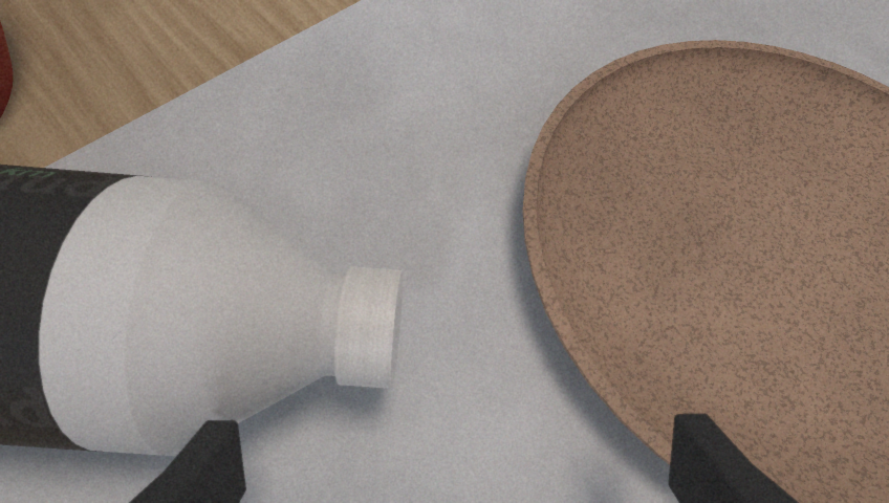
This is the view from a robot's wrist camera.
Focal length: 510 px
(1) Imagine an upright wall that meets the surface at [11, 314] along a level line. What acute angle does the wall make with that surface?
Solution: 66 deg
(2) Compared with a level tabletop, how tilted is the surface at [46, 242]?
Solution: 1 deg
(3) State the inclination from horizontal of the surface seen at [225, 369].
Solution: 54 deg
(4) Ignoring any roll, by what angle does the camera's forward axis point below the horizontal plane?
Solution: 62 deg
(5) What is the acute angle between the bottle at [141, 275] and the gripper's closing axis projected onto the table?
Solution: 4 deg
